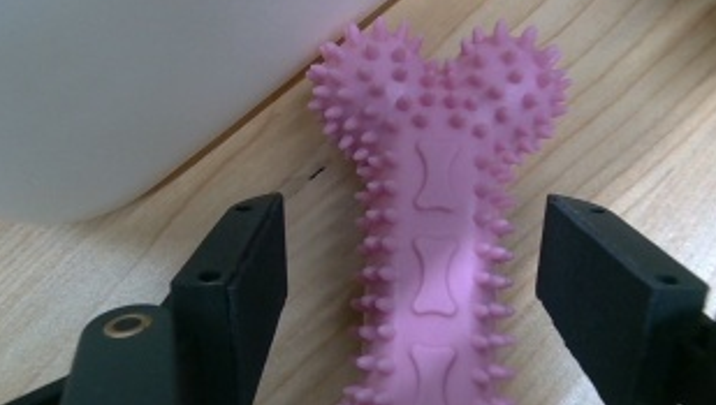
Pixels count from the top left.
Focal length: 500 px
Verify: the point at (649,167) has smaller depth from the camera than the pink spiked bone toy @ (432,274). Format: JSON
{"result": false}

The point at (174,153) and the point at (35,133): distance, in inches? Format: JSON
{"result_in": 1.4}

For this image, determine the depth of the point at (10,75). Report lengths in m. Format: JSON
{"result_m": 0.073}

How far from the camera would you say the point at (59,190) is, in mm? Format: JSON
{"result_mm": 105}

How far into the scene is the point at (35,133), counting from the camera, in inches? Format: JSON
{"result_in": 3.4}

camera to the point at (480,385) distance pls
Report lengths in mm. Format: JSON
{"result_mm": 76}

